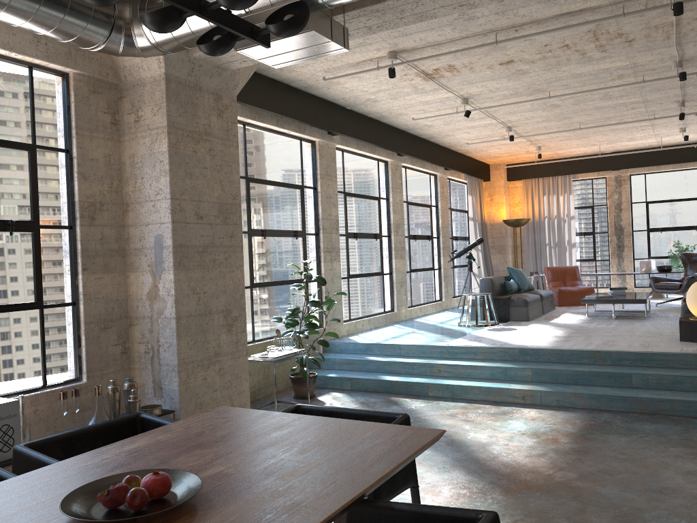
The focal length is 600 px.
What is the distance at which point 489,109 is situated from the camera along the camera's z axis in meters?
8.93

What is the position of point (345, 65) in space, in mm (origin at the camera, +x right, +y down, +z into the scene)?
(-34, -2150, 6608)

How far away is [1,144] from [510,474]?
437 centimetres

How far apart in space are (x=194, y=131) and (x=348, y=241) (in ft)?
12.9

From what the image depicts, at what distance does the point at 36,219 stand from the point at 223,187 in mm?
1610

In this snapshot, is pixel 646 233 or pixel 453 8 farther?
pixel 646 233

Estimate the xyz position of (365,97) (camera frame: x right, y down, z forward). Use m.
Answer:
(0.22, -2.17, 7.96)

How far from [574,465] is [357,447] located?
2.49 metres

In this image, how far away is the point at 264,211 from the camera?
719 centimetres

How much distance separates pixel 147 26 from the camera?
242 centimetres

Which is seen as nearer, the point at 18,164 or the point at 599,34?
the point at 18,164

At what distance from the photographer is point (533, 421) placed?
542cm

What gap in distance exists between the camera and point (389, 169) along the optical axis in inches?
399

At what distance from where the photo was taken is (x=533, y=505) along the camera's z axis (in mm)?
3630

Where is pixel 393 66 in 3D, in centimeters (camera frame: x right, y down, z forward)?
(48, -208, 643)

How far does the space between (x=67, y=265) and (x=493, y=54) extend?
4730mm

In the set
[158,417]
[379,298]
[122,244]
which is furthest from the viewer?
[379,298]

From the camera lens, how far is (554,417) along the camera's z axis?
5.52 meters

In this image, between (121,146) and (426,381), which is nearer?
(121,146)

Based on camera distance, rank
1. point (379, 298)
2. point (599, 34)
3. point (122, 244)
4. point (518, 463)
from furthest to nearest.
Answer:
point (379, 298) > point (599, 34) > point (122, 244) > point (518, 463)

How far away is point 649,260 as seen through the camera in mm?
12463

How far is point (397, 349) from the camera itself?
7.50m

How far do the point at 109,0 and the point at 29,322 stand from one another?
322cm
